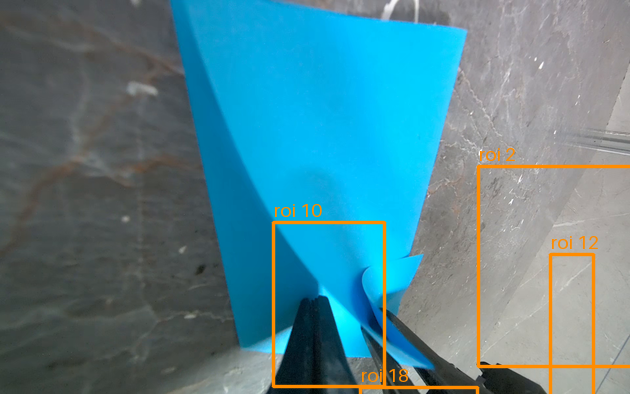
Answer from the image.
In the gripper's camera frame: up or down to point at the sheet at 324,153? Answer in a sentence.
As shown by the wrist cam, the gripper reaches the sheet at 324,153 in aim by moving up.

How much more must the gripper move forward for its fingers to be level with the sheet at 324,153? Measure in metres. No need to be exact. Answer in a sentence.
The gripper's remaining advance to be level with the sheet at 324,153 is 0.01 m.

